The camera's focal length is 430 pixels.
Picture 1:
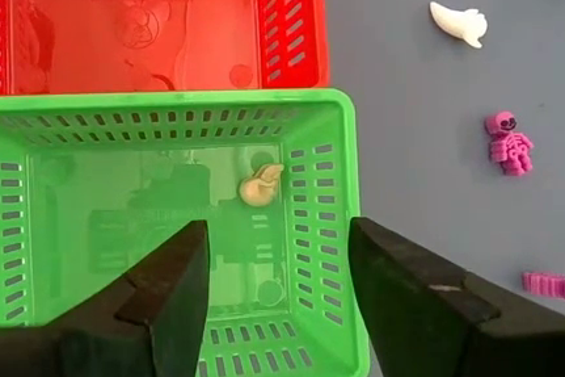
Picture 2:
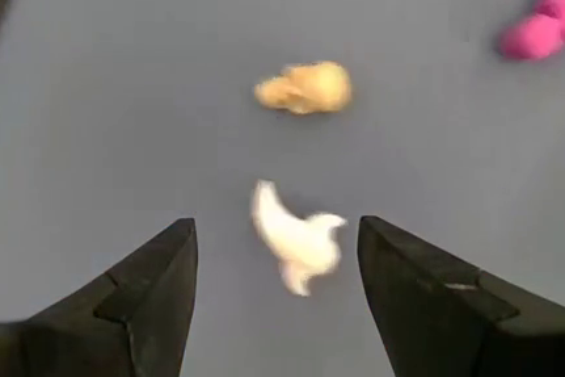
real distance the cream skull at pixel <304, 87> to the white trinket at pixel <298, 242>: 4.7 centimeters.
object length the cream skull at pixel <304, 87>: 2.7 centimeters.
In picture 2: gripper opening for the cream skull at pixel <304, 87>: 1.4 centimeters.
